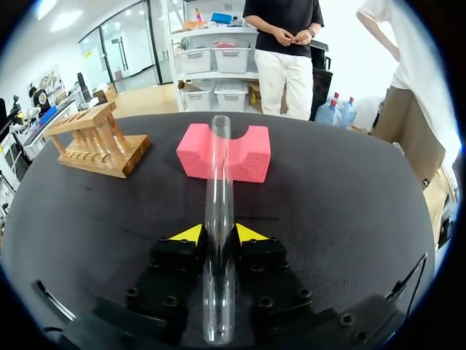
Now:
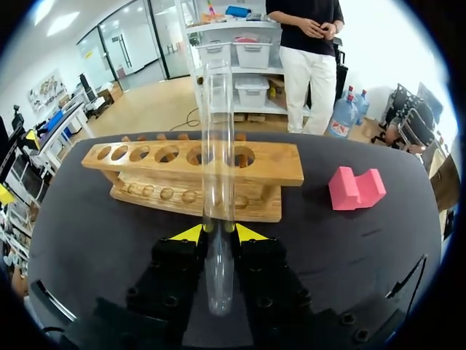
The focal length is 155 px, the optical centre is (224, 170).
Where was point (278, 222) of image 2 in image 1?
[128, 178]
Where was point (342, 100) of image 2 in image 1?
[325, 106]
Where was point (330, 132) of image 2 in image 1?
hidden
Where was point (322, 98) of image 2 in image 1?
[297, 99]
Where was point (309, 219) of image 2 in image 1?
[153, 180]
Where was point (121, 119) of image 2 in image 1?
hidden
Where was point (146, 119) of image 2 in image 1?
hidden
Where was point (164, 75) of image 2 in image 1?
[157, 80]
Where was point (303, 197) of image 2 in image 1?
[161, 161]
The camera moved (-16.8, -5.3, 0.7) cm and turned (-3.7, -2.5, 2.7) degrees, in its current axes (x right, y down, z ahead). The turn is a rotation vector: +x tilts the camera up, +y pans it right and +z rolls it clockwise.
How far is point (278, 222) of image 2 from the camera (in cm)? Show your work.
Same point in image 1: (128, 178)
Lens distortion: too large to triangulate
Estimated depth: about 15.7 cm
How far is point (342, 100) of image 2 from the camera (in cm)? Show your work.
Same point in image 1: (325, 106)
Lens distortion: too large to triangulate
Estimated depth: about 102.0 cm
